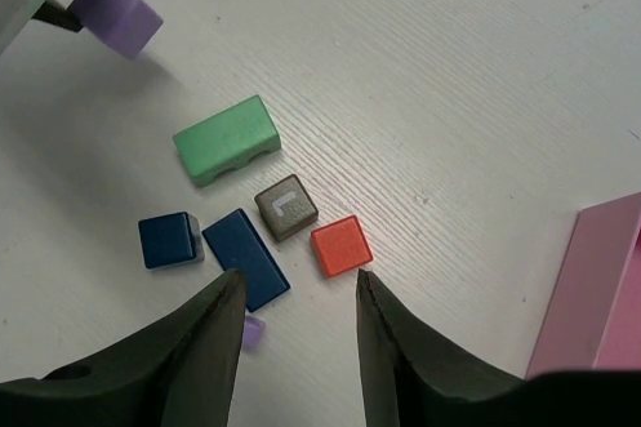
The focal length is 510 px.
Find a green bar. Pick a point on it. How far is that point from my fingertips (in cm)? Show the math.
Where the fingertips would meet: pixel (300, 283), depth ≈ 14.9 cm
Green bar: pixel (219, 145), depth ≈ 30.6 cm
Ahead = object depth - fingertip depth = 30.6 - 14.9 = 15.7 cm
Right of the fingertips ≈ -5.5 cm
Down from the fingertips ≈ -6.6 cm
Distance = sqrt(ahead^2 + right^2 + down^2) = sqrt(15.7^2 + (-5.5)^2 + (-6.6)^2) = 17.9 cm
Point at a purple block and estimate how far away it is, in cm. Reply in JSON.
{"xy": [107, 7], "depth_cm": 25.7}
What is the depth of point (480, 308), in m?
0.328
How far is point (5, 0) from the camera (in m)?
0.122
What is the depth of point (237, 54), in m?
0.344
